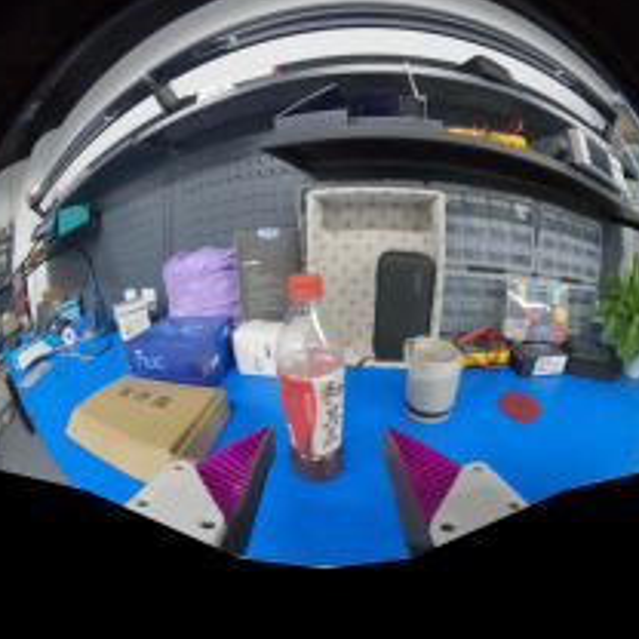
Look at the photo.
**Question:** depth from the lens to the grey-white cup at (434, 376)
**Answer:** It's roughly 333 mm from the lens.

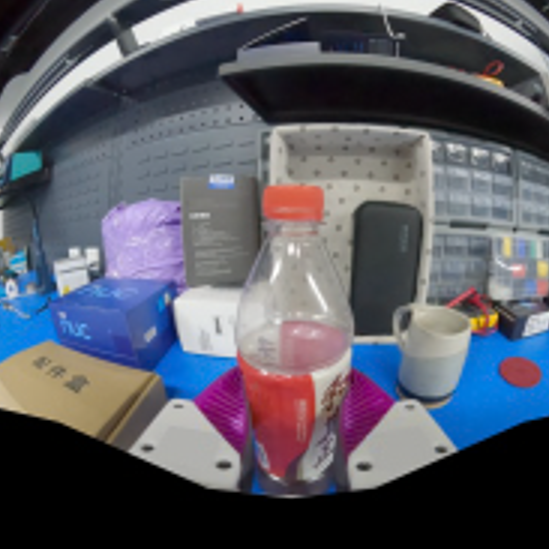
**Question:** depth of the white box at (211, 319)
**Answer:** It's roughly 382 mm from the lens.

